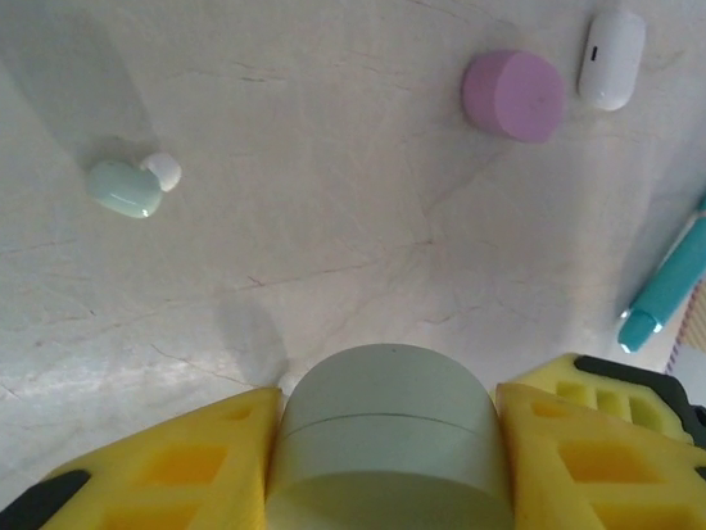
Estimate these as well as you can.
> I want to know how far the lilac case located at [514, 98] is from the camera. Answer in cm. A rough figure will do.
Approx. 24 centimeters.
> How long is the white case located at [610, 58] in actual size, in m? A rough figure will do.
Approx. 0.06 meters.
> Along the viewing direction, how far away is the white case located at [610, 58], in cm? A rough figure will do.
Approx. 30 centimeters.
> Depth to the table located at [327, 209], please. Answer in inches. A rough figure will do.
Approx. 9 inches.
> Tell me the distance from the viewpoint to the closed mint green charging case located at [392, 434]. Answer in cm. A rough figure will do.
Approx. 7 centimeters.
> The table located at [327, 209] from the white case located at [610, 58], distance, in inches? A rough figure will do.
Approx. 8 inches.
